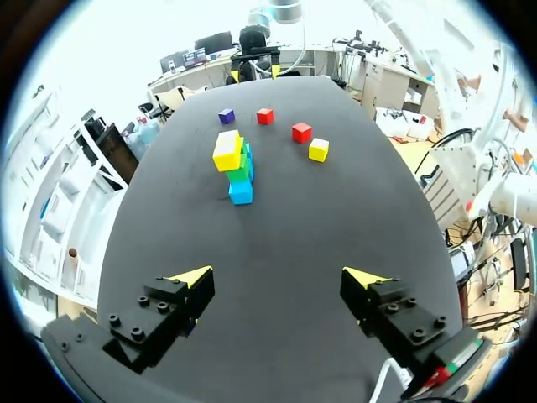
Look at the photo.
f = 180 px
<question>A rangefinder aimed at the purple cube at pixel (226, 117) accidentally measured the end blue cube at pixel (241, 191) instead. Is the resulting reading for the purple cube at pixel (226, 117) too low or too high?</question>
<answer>Too low.</answer>
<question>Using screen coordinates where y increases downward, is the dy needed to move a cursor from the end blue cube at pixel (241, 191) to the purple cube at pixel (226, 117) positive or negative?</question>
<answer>Negative.</answer>
